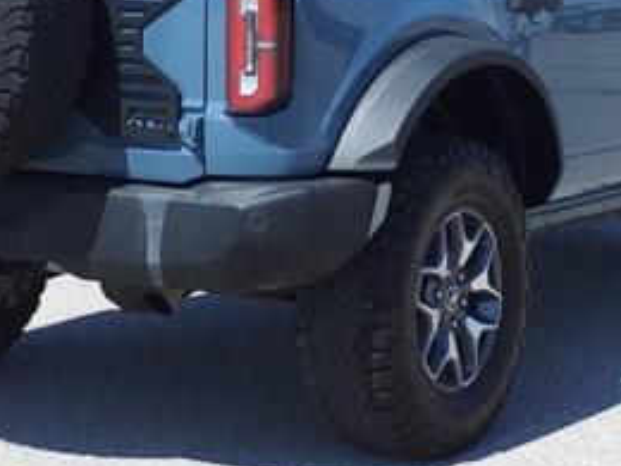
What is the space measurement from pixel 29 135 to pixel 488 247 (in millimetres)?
1437

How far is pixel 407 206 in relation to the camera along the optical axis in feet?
15.9

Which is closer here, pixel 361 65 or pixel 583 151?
pixel 361 65

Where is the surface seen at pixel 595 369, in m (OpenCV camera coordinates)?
(0.93, 0.44, 6.07)

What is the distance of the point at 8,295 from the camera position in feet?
18.6

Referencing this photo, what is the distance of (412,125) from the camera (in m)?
4.72

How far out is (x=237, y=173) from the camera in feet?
15.0

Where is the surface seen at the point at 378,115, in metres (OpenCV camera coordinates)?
(0.17, -0.30, 4.69)

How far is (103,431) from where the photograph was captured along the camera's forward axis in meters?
5.33

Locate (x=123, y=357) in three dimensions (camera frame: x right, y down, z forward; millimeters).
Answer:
(-624, 412, 6223)

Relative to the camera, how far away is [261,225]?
445 cm

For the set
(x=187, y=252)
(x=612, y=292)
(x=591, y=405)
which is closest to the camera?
(x=187, y=252)

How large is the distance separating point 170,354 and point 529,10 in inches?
69.9

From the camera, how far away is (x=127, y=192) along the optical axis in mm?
4570

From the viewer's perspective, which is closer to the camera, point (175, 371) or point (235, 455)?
point (235, 455)

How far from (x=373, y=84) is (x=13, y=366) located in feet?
6.37

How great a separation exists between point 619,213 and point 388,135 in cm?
188

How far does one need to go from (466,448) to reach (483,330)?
329 millimetres

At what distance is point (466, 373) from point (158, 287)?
103cm

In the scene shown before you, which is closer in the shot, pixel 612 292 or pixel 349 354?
pixel 349 354

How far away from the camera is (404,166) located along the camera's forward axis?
16.2 feet

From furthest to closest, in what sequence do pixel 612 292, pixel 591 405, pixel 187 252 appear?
1. pixel 612 292
2. pixel 591 405
3. pixel 187 252

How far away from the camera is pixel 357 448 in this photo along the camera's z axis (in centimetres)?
511
